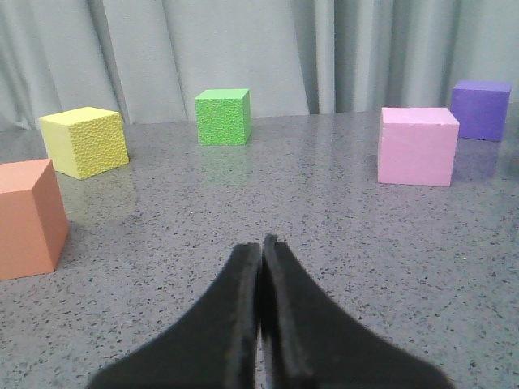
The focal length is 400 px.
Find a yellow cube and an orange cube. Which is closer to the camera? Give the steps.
Yellow cube: pixel (83, 138), depth: about 41.5 cm
Orange cube: pixel (33, 219), depth: about 25.7 cm
Compare the depths: 25.7 < 41.5
Closer to the camera: orange cube
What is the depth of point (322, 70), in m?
0.624
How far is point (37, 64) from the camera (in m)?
0.600
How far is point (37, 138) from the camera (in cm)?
57.4
